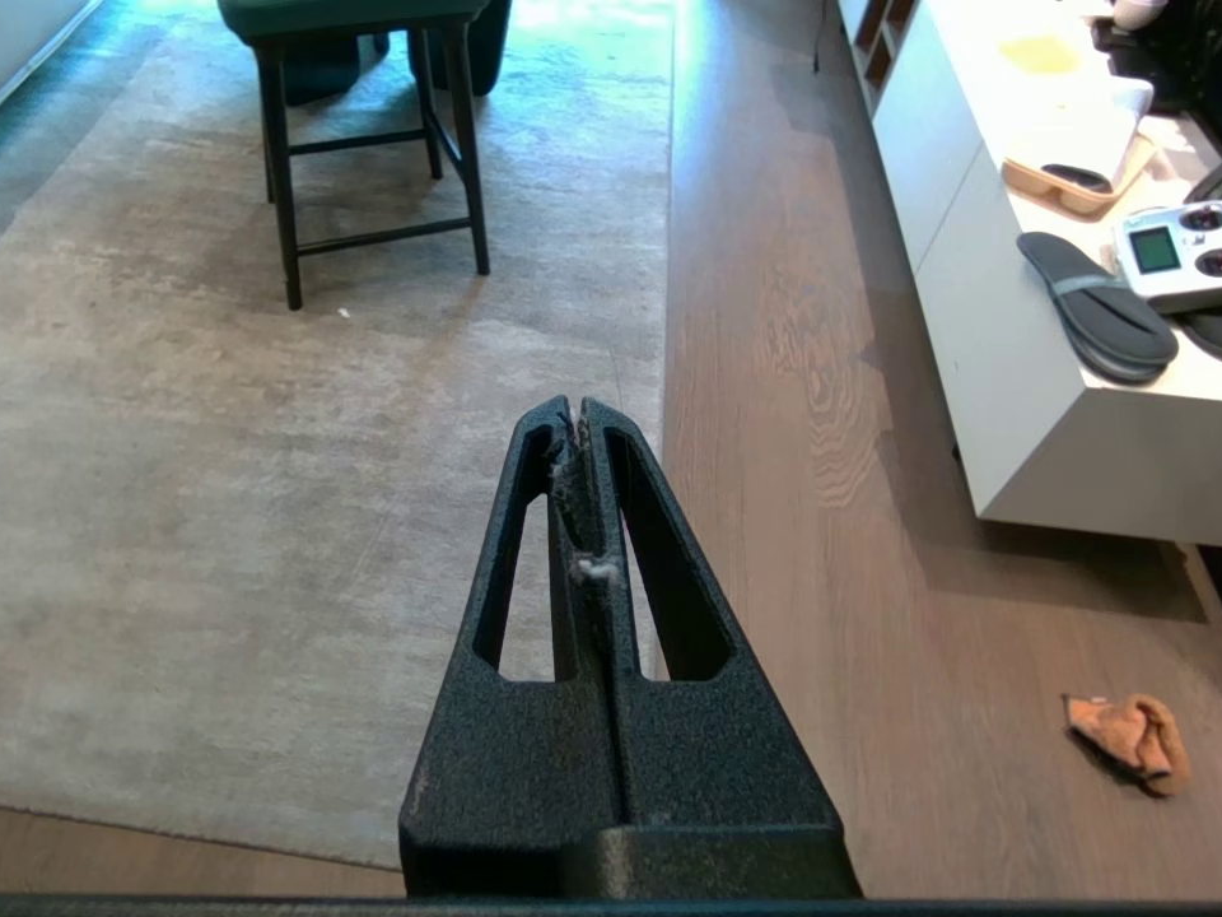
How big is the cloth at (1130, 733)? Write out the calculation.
Real size ≈ 10.5 cm
Endpoints: (1110, 759), (1158, 699)
Size in the image = √((1158 - 1110)² + (759 - 699)²) = 77 px
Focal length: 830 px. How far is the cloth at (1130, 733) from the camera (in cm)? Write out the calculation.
Distance from the camera = focal length × real size / size in the image = 830 × 10.5 / 77 = 113.2 cm
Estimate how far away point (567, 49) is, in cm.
237.0
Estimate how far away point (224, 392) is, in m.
1.529
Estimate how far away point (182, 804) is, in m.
1.088
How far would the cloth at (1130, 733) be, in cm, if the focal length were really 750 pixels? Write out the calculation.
Distance from the camera = focal length × real size / size in the image = 750 × 10.5 / 77 = 102.3 cm
